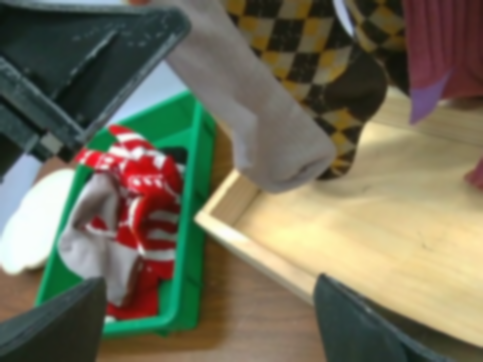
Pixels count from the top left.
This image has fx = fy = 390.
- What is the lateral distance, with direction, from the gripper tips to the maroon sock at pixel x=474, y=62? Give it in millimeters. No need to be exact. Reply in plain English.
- Seen from the wrist camera, the maroon sock at pixel x=474, y=62 is offset from the fingertips by 189 millimetres right.
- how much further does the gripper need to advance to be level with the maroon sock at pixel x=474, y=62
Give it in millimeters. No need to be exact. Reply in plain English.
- The gripper's remaining advance to be level with the maroon sock at pixel x=474, y=62 is 192 millimetres.
